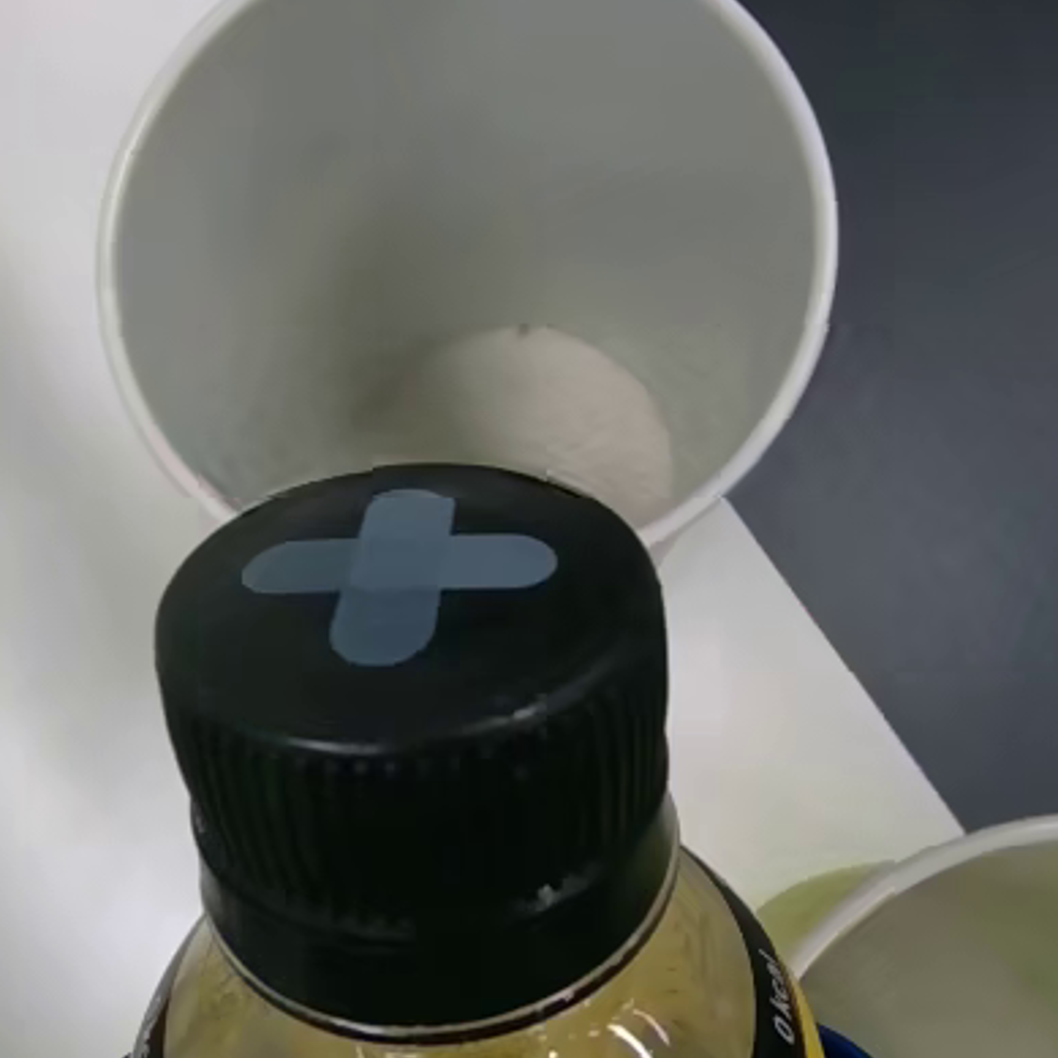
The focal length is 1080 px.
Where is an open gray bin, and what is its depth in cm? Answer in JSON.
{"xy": [463, 213], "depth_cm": 43.6}
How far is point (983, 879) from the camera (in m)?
0.295
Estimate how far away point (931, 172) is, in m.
1.259
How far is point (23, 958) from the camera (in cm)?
51.8
